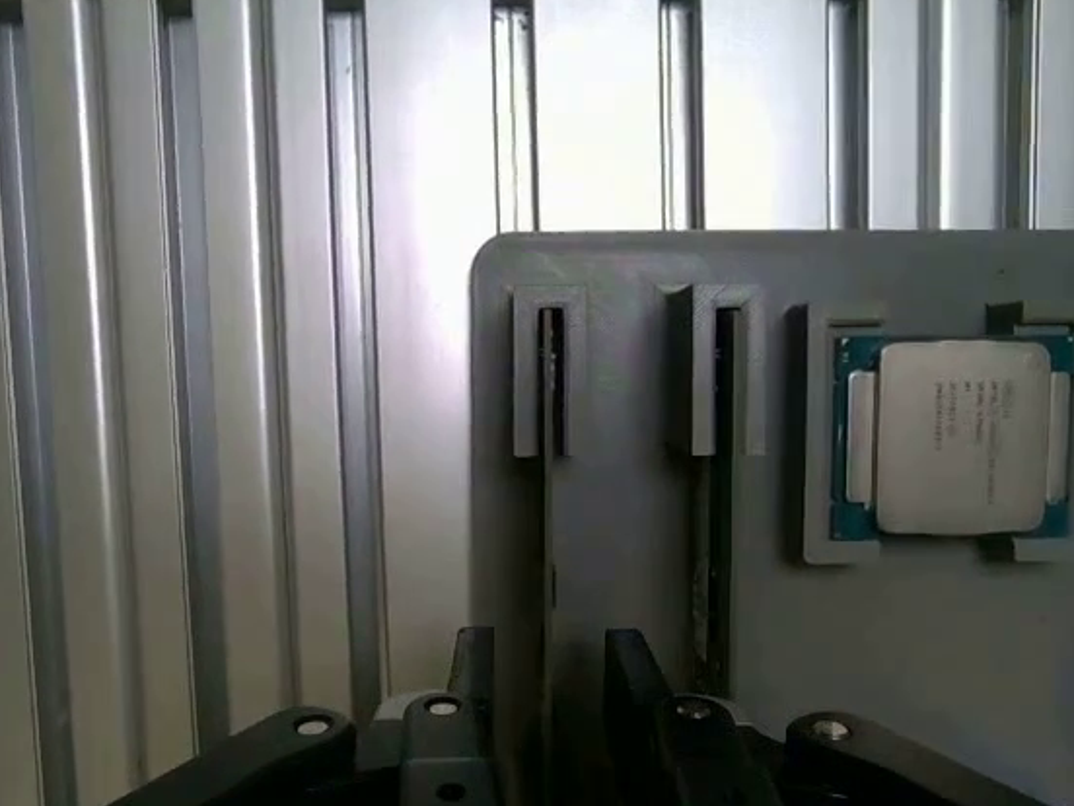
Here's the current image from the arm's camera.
Q: How wide is the square silver processor chip @ (964, 403), for grasping purposes, in inches?
A: My estimate is 1.5 inches.
